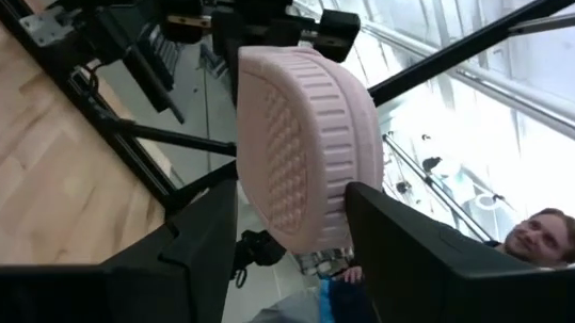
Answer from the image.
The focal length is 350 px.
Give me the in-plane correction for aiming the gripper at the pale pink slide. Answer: right: 1.3 centimeters; up: 1.6 centimeters
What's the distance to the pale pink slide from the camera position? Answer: 10.9 centimeters
